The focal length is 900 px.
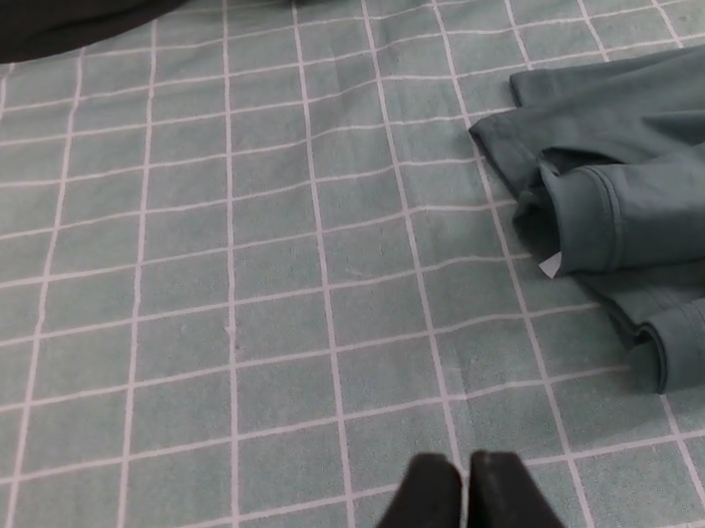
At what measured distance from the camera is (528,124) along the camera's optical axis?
1.673 ft

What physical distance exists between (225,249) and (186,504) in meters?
0.148

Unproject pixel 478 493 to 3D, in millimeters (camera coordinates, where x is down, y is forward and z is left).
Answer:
(26, 102, -14)

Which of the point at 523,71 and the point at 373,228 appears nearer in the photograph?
the point at 373,228

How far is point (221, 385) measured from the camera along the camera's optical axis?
42.6 centimetres

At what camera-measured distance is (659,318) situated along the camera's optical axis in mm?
361

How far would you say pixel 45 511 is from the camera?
395 mm

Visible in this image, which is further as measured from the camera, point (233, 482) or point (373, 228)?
point (373, 228)

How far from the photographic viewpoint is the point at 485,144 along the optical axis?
505 mm

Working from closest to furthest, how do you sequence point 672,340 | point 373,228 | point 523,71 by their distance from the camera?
point 672,340 → point 373,228 → point 523,71

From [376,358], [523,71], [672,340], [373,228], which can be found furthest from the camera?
[523,71]

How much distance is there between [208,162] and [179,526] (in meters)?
0.231

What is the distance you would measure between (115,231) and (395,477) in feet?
0.734

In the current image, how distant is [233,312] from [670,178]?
0.223 metres

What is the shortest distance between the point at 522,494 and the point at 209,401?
333 millimetres

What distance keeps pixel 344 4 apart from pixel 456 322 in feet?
0.966

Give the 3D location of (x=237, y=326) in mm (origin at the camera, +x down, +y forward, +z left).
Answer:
(31, 449, 56)

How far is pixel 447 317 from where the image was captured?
16.99 inches

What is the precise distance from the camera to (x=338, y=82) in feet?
1.875

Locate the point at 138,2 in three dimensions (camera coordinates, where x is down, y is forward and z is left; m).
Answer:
(-0.175, 0.630, 0.142)

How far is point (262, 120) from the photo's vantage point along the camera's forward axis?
1.830ft

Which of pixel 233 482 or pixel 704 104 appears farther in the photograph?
pixel 704 104

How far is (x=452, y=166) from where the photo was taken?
50.4 cm
